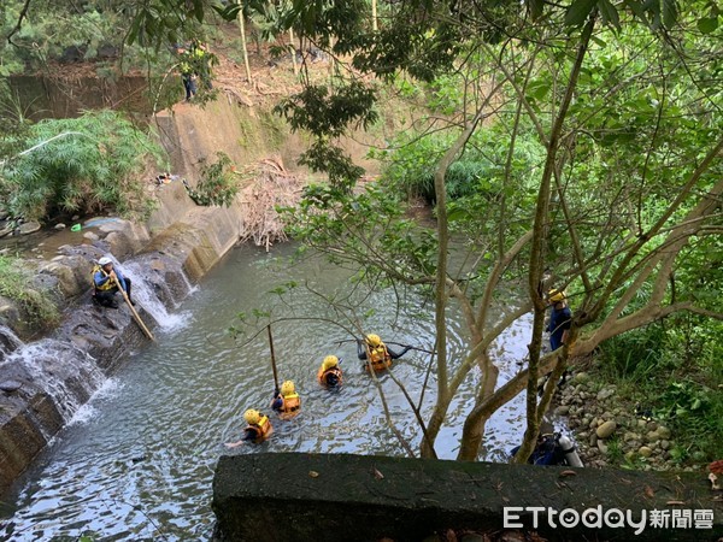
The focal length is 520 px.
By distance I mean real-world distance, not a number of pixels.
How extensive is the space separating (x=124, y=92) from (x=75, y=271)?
27.4 feet

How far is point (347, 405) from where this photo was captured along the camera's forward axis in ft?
23.9

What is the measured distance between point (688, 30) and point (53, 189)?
11262 millimetres

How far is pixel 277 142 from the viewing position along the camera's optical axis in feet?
53.3

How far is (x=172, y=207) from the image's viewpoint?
1252cm

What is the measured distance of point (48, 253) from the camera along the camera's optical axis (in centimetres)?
956

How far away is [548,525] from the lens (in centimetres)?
281

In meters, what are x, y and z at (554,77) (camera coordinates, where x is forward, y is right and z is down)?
(3.12, 1.16, -1.16)

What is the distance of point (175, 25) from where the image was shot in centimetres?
284

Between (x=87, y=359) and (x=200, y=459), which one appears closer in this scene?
(x=200, y=459)

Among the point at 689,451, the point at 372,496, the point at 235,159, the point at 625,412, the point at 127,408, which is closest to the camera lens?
the point at 372,496

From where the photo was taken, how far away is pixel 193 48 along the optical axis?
477 centimetres

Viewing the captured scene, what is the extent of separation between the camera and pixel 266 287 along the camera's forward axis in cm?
1087

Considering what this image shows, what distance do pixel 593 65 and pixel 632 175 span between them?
1.25m

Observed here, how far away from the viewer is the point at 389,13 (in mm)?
4891

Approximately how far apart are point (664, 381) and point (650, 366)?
0.79 ft

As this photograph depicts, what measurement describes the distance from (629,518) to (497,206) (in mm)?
2537

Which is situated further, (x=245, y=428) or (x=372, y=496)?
(x=245, y=428)

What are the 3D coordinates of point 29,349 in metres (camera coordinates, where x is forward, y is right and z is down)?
(7.45, -4.76, 1.13)

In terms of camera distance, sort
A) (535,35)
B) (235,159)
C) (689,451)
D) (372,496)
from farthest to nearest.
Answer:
(235,159) > (689,451) > (535,35) > (372,496)

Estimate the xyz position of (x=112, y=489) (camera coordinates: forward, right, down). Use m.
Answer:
(5.96, -2.85, 2.51)

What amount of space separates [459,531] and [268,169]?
13.3m

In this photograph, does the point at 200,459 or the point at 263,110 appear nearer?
the point at 200,459
